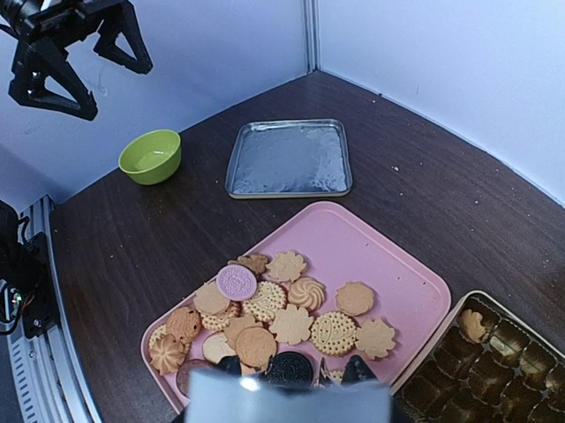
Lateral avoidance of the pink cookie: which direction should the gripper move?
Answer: right
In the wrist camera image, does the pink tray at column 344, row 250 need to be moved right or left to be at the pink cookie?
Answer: left
